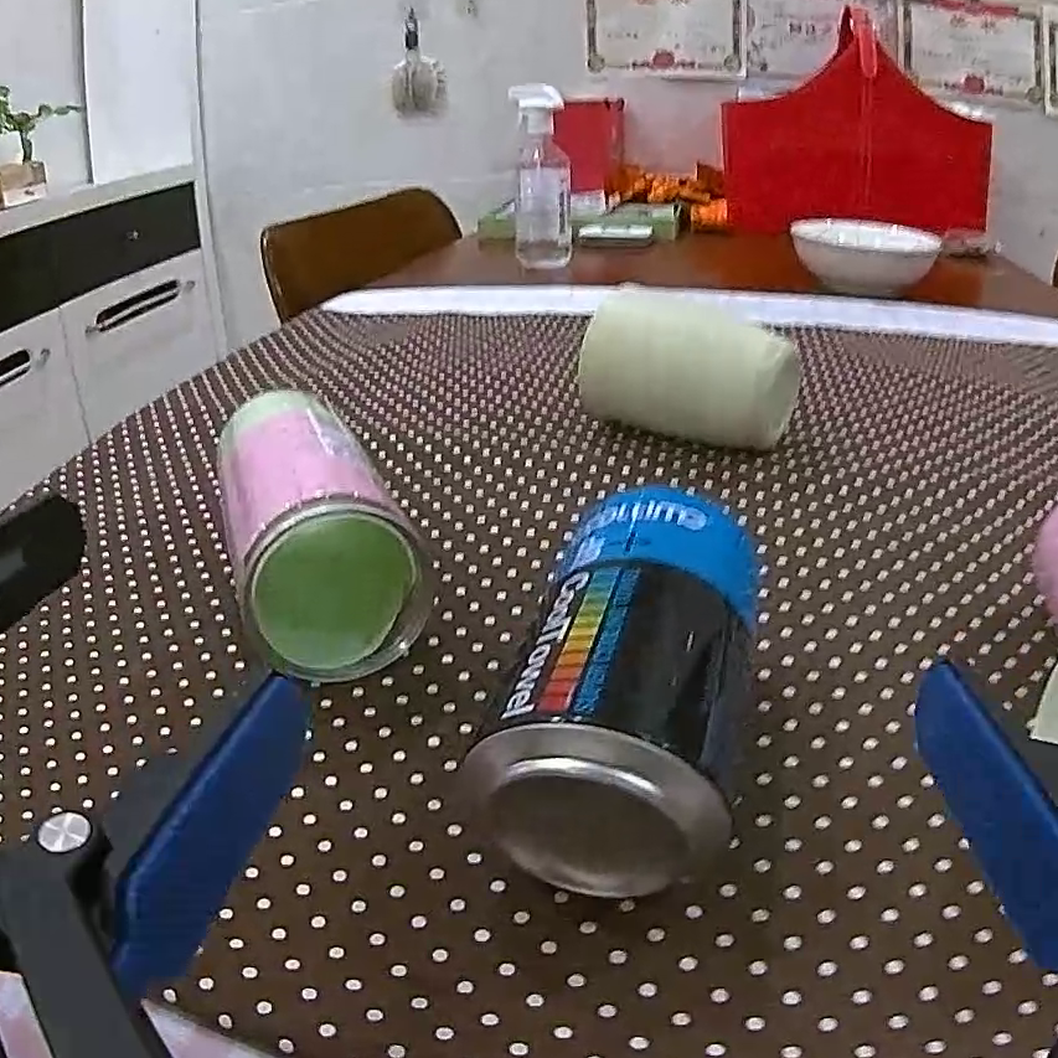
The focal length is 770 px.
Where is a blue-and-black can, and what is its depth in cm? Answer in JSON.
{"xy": [638, 682], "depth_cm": 16.1}
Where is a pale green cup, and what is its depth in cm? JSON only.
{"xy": [687, 385], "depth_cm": 38.5}
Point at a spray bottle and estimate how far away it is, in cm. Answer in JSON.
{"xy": [541, 180], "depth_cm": 83.8}
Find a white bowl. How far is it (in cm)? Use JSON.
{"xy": [863, 254], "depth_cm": 71.0}
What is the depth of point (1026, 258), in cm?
120.0
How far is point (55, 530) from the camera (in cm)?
12.0
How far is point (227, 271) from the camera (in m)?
1.468
